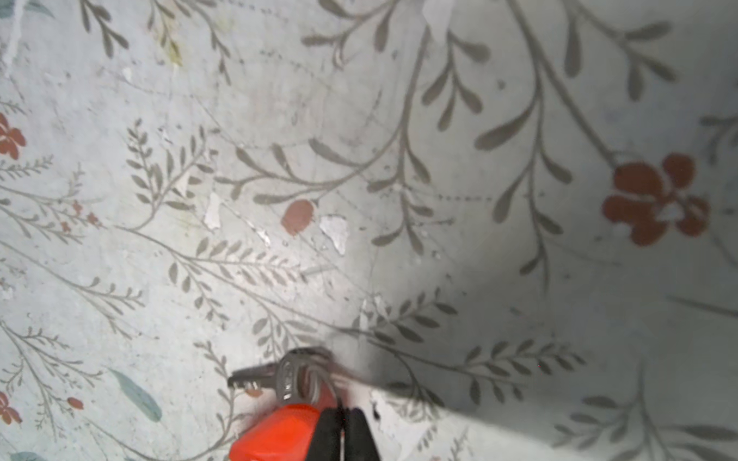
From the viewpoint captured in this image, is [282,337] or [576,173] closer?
[576,173]

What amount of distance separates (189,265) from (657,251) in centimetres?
12.0

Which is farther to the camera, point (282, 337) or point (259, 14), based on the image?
point (282, 337)

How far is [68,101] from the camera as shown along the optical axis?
0.331 feet

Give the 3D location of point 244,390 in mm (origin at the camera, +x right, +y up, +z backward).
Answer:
(-42, -50, -120)

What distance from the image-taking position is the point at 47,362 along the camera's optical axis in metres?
0.14

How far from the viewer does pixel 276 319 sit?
0.11m

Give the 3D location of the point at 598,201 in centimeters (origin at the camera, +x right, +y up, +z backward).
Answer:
(4.8, 0.6, -8.2)

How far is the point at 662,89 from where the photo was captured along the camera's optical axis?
73mm

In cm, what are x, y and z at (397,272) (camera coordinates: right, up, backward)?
(0.7, -1.0, -9.6)

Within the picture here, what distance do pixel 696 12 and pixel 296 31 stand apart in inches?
3.03

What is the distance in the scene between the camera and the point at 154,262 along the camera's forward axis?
11.2 cm

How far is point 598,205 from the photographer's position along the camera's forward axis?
0.269 feet

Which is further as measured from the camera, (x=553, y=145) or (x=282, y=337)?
(x=282, y=337)

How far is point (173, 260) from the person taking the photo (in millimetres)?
110

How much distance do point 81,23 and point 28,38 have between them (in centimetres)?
2.1

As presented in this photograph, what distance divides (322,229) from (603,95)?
0.07 meters

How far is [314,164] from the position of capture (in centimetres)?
9.2

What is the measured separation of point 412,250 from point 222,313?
0.207 feet

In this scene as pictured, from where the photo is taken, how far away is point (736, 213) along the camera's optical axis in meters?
0.08

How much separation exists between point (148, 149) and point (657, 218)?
0.13 meters
